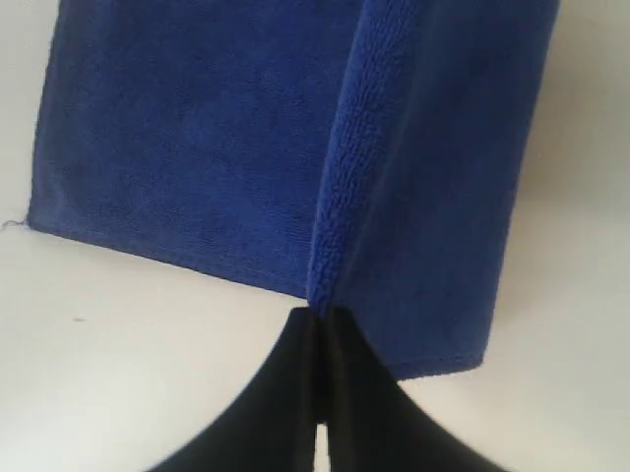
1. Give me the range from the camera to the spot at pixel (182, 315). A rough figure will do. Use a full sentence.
The camera sees the spot at pixel (182, 315) at a depth of 25 centimetres.
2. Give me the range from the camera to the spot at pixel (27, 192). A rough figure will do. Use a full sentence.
The camera sees the spot at pixel (27, 192) at a depth of 26 centimetres.
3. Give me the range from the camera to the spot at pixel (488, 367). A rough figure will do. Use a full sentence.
The camera sees the spot at pixel (488, 367) at a depth of 22 centimetres.
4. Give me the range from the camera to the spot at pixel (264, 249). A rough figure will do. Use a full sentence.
The camera sees the spot at pixel (264, 249) at a depth of 23 centimetres.
